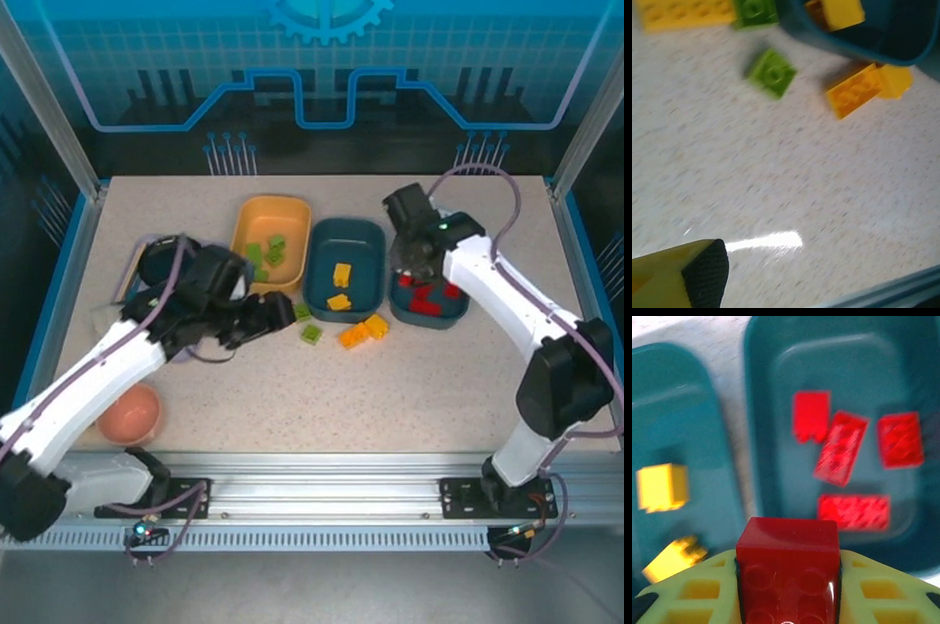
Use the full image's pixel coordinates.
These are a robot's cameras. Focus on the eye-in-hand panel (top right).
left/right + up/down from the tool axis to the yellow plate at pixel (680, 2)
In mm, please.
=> left 111 mm, up 62 mm
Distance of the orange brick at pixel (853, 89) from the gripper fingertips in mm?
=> 235 mm
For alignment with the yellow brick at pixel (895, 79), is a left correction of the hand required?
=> no
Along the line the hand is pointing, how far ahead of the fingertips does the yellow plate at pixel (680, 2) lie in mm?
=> 167 mm
